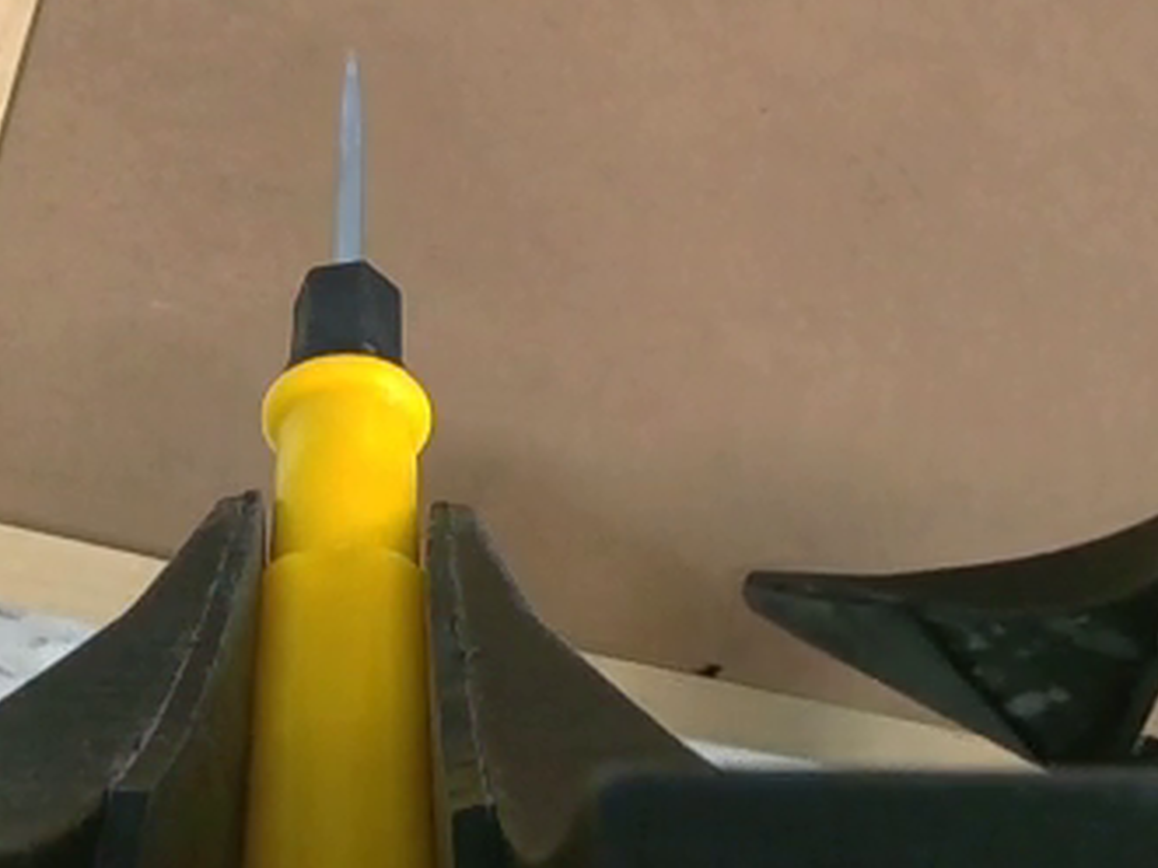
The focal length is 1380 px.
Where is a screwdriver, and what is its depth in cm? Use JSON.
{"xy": [337, 841], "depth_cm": 4.1}
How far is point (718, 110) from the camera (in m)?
0.346
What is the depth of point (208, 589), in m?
0.115
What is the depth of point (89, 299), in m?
0.284
